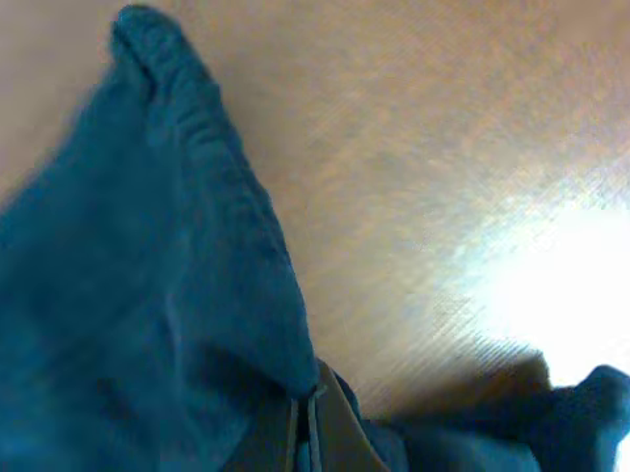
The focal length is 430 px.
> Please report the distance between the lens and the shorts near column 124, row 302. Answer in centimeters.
22.7
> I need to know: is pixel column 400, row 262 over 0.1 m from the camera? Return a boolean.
true
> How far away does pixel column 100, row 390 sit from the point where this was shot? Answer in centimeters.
22.1
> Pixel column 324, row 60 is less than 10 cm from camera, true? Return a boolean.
false
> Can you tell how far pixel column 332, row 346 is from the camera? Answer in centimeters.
23.4
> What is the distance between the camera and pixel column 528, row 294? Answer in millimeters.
242
